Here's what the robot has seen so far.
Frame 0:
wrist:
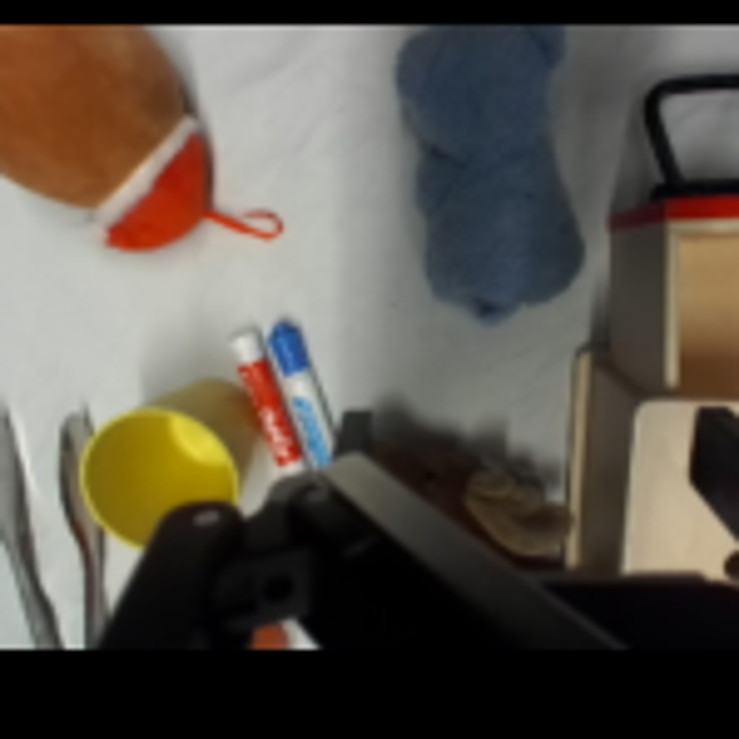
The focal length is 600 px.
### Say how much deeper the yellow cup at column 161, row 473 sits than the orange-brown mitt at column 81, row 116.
That's about 4 inches.

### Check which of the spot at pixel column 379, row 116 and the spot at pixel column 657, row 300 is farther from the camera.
The spot at pixel column 379, row 116, by depth.

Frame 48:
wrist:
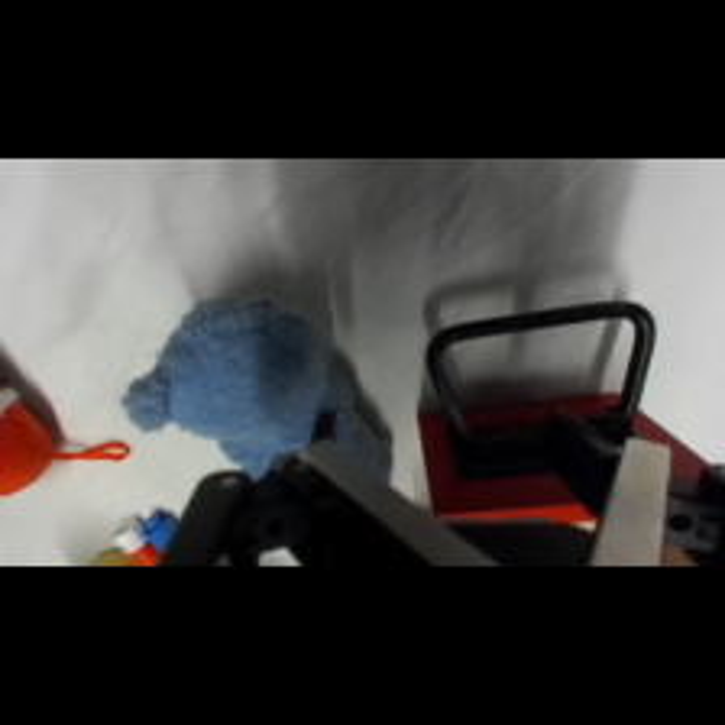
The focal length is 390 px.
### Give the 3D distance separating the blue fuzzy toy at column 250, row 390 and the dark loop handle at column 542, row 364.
The distance is about 6 inches.

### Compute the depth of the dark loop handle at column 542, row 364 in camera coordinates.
9 inches from the camera.

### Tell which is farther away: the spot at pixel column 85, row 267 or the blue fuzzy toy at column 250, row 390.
The spot at pixel column 85, row 267 is deeper.

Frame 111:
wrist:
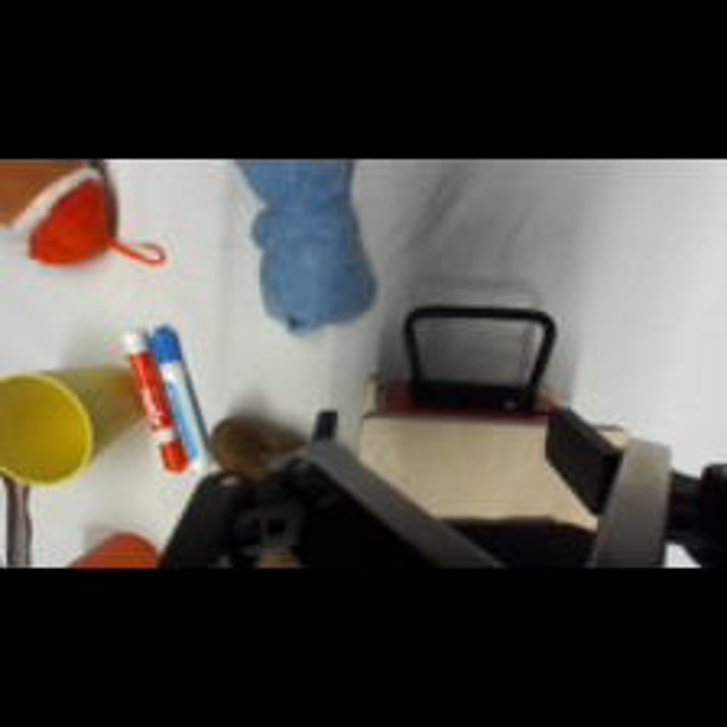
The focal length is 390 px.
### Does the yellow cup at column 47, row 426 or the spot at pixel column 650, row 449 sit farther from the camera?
The yellow cup at column 47, row 426, by depth.

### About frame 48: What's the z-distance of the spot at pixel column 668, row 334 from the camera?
That's 8 inches.

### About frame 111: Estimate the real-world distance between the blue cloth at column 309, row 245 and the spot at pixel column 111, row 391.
About 7 inches apart.

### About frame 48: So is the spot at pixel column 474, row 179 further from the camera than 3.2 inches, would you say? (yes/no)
Yes.

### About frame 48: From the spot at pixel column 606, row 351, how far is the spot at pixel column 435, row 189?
roughly 5 inches

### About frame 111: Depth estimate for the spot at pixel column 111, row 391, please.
About 12 inches.

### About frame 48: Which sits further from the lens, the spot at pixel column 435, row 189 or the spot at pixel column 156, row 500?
The spot at pixel column 156, row 500.

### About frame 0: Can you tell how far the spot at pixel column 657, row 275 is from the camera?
I'd estimate 10 inches.

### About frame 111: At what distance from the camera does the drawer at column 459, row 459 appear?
Its depth is about 9 inches.

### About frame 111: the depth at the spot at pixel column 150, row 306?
I'd say 13 inches.

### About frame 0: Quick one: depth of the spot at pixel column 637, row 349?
12 inches, roughly.

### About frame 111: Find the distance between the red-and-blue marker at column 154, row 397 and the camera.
About 13 inches.

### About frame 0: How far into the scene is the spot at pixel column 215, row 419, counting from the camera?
It's about 12 inches away.

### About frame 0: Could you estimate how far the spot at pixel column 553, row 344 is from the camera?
I'd say 14 inches.

